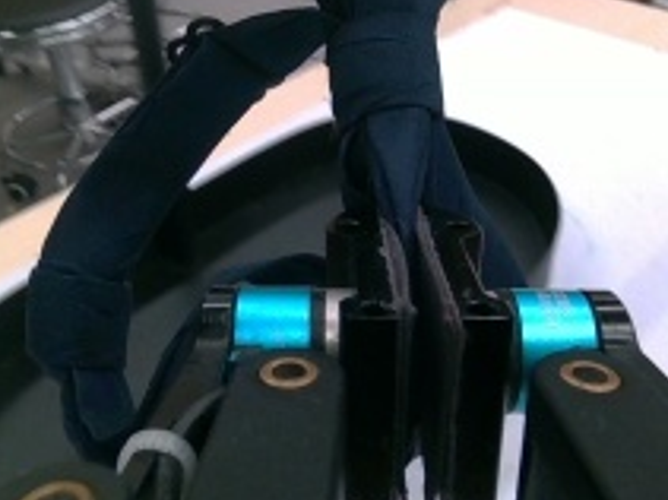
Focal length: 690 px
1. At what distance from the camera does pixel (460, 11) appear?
It's about 58.4 cm away.
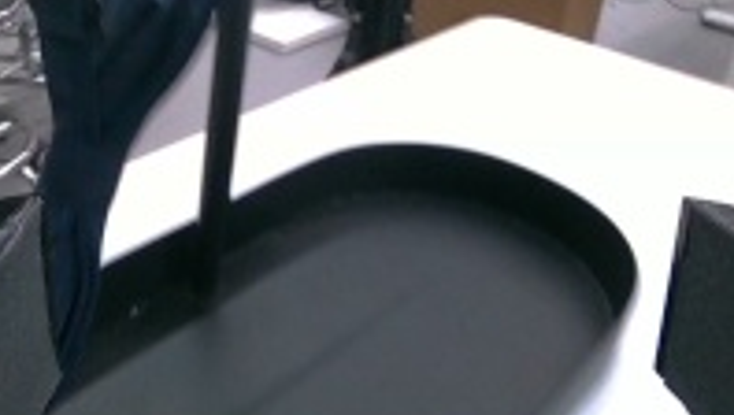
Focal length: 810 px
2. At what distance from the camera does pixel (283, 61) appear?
It's about 227.4 cm away.
